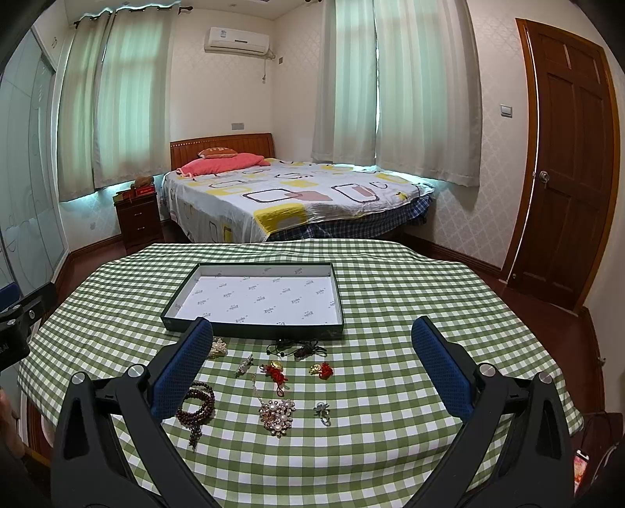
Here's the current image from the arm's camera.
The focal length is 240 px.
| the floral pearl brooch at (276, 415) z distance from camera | 254 mm. |
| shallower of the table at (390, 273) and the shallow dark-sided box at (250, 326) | The shallow dark-sided box. |
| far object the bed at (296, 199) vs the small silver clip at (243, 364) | The bed. |
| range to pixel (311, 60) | 2113 mm. |
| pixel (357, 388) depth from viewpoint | 301 mm. |
